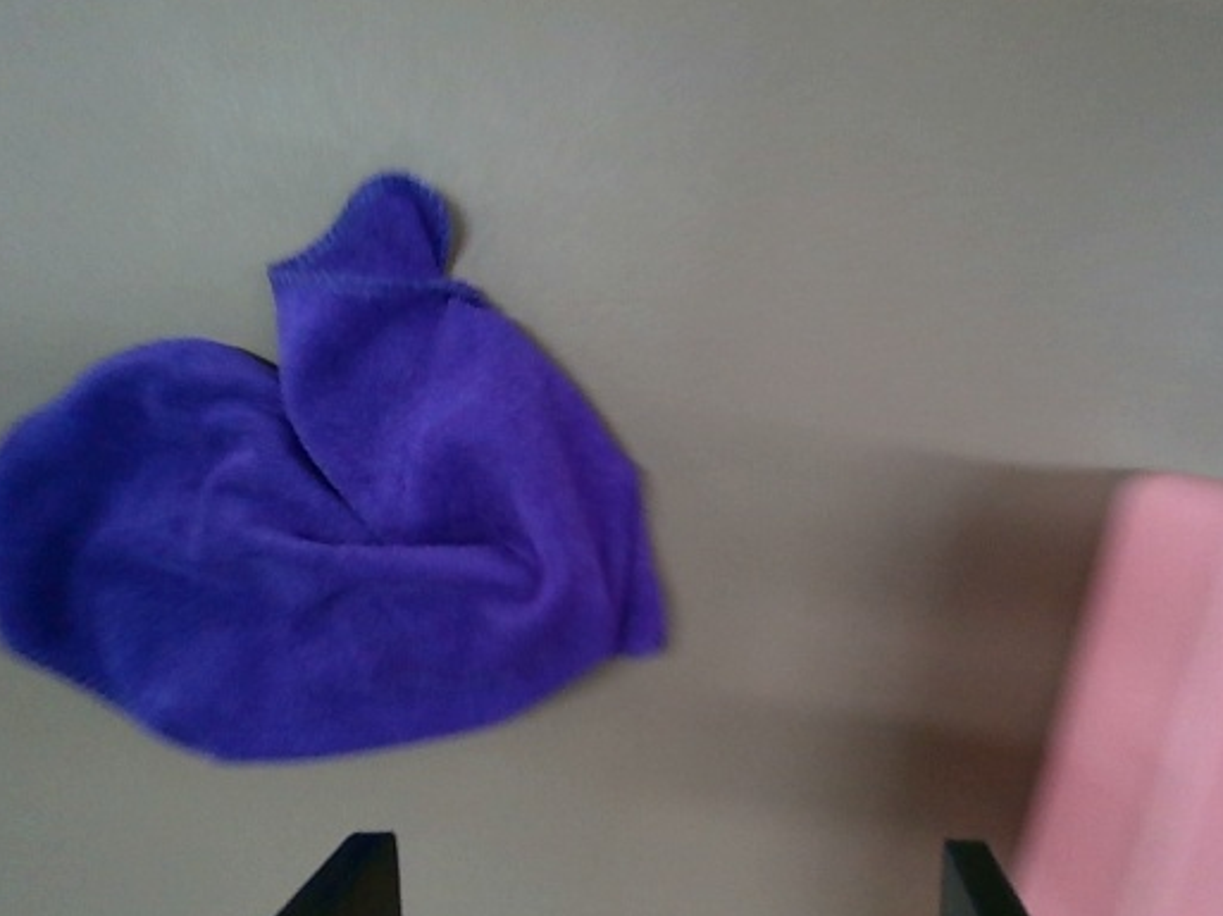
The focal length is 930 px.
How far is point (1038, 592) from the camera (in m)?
0.332
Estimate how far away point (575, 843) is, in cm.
35.6
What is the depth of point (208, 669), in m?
0.331
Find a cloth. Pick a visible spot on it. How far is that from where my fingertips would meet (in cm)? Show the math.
Where the fingertips would meet: pixel (679, 857), depth ≈ 16.4 cm
Cloth: pixel (332, 545), depth ≈ 30.8 cm
Ahead = object depth - fingertip depth = 30.8 - 16.4 = 14.4 cm
Right of the fingertips ≈ -12.6 cm
Down from the fingertips ≈ -5.2 cm
Straight-line distance = √(ahead² + right² + down²) = √(14.4² + (-12.6)² + (-5.2)²) = 19.8 cm
